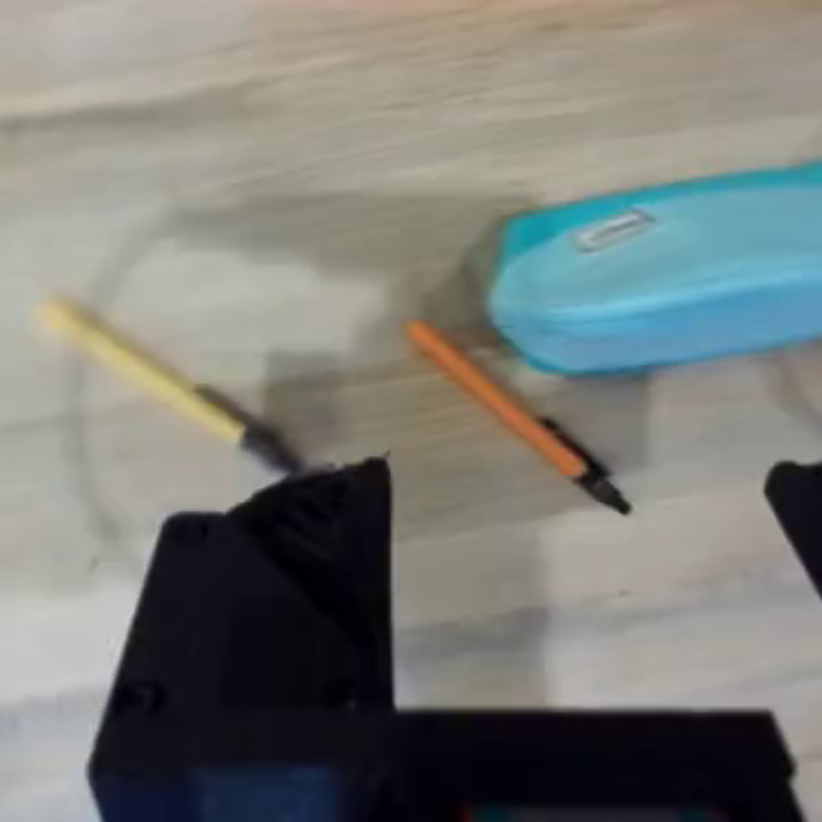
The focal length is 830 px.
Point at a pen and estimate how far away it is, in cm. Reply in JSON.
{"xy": [540, 432], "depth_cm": 41.1}
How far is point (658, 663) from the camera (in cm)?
44.1
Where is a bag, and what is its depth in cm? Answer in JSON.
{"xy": [752, 261], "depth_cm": 32.0}
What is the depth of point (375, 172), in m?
0.40
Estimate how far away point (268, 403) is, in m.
0.41
